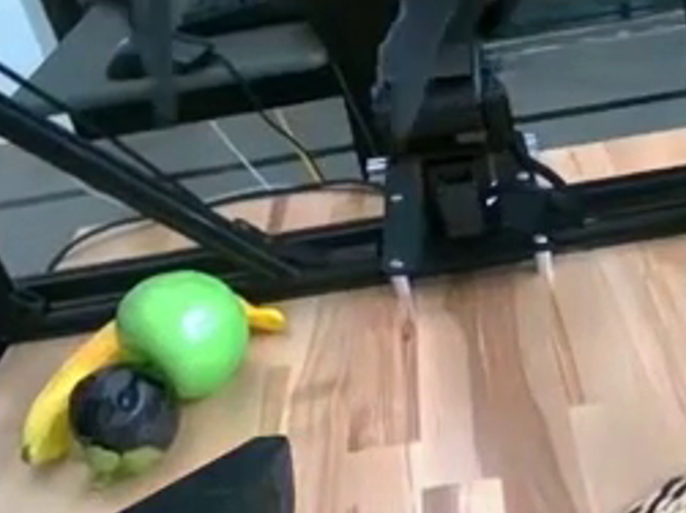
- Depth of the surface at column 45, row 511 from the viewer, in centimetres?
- Roughly 53.8cm
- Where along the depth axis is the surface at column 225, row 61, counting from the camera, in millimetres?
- Roughly 1022mm
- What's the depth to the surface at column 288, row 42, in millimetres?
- Roughly 1053mm
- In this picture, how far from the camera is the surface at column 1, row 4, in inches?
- Roughly 143.2in
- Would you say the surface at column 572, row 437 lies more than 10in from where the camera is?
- Yes
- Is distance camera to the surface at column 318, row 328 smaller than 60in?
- Yes
